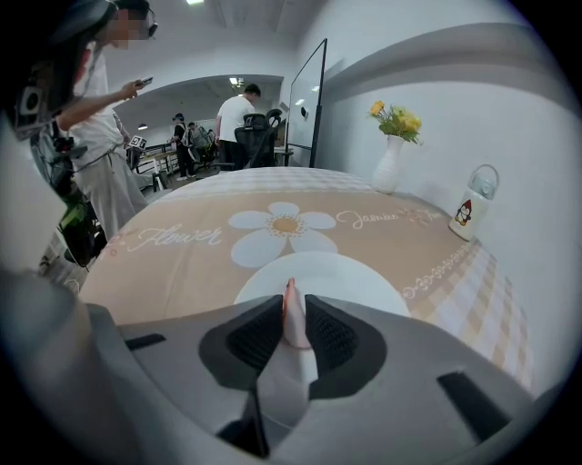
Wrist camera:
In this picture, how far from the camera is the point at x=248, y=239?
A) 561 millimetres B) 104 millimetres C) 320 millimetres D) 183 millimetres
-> D)
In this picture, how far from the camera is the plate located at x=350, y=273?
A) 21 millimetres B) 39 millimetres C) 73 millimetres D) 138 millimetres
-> D)
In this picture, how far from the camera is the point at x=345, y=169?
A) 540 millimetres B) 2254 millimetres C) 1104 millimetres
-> C)
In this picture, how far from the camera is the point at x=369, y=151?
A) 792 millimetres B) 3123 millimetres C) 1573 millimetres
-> A)
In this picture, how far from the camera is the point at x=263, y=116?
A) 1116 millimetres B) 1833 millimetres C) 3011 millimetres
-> A)
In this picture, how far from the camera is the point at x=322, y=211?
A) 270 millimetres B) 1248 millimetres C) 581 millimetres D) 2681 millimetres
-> A)
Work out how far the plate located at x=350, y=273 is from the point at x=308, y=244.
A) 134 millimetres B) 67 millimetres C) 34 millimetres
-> B)
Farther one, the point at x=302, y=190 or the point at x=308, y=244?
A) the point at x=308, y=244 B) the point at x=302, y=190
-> B)
